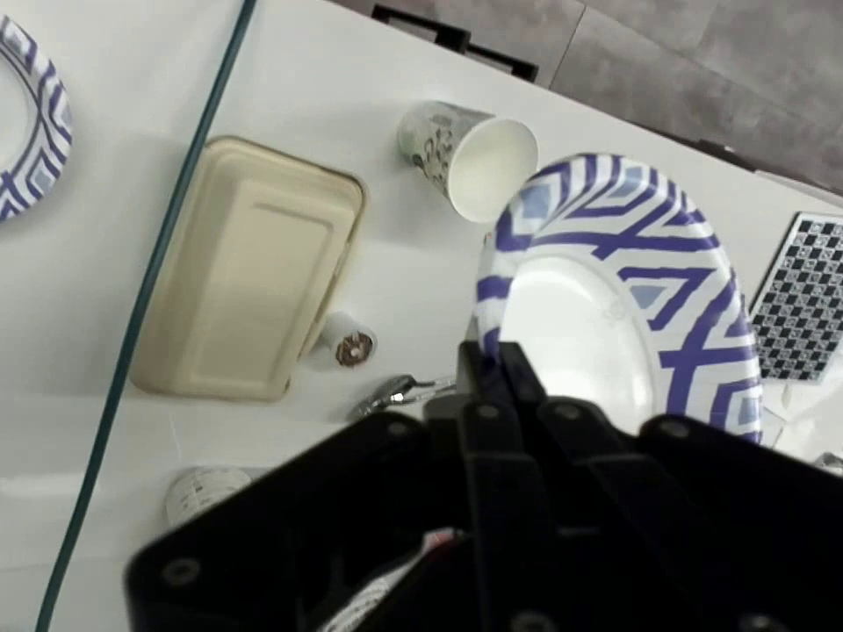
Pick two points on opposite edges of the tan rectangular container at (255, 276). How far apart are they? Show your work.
Real size: about 21.7 cm
Opposite edges: (206, 398), (292, 156)
Size in the image = sqrt((292 - 206)^2 + (398 - 156)^2) = 257 px
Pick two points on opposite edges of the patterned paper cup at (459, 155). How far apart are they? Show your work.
Real size: about 7.0 cm
Opposite edges: (435, 185), (493, 115)
Size in the image = sqrt((493 - 435)^2 + (185 - 115)^2) = 91 px
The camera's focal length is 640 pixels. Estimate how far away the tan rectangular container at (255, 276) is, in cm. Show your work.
Distance = focal length * real size / size in the image = 640 * 21.7 / 257 = 54.0 cm
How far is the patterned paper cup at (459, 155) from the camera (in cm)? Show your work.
Distance = focal length * real size / size in the image = 640 * 7.0 / 91 = 49.2 cm
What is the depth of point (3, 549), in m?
0.646
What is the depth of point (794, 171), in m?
2.313
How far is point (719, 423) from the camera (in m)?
0.221
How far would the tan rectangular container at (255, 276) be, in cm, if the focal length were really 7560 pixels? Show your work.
Distance = focal length * real size / size in the image = 7560 * 21.7 / 257 = 638.3 cm
